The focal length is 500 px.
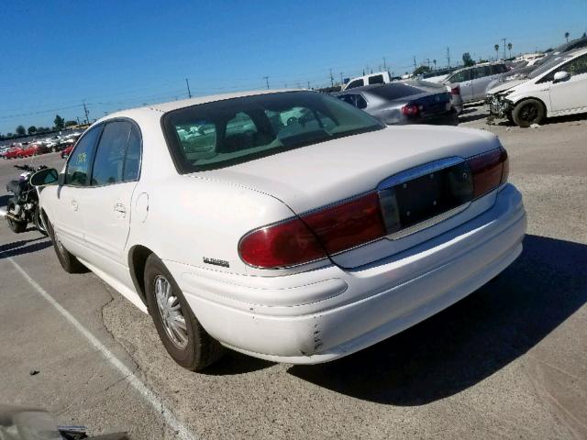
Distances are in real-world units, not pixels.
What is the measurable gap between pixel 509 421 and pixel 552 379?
390 millimetres

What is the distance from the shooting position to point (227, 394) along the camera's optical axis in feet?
8.93

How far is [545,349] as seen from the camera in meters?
2.65

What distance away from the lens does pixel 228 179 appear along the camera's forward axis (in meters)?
2.43

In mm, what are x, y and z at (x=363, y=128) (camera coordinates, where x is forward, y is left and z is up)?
(3260, -458, 595)

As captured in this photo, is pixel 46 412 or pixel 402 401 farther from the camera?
pixel 402 401

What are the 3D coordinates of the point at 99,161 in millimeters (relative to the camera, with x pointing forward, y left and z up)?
(3770, 1464, 439)

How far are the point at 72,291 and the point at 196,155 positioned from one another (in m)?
2.80

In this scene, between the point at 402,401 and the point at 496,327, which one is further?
the point at 496,327

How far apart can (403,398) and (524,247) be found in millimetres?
2205

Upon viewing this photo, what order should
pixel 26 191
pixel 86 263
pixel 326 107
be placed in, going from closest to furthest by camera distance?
pixel 326 107 < pixel 86 263 < pixel 26 191

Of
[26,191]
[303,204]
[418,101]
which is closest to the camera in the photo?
[303,204]

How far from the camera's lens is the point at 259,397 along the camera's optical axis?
266 cm

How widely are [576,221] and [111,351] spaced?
13.3 ft

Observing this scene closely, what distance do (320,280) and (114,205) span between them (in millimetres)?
1755

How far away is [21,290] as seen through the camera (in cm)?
530

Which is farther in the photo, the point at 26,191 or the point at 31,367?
the point at 26,191

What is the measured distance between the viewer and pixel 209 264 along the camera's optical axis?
2361 mm

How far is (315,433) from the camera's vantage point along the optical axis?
7.53ft

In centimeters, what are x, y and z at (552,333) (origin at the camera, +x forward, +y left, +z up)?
(279, -145, -63)

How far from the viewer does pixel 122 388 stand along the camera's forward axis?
2.95m

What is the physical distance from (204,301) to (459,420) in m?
1.30

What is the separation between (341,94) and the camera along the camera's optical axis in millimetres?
11797
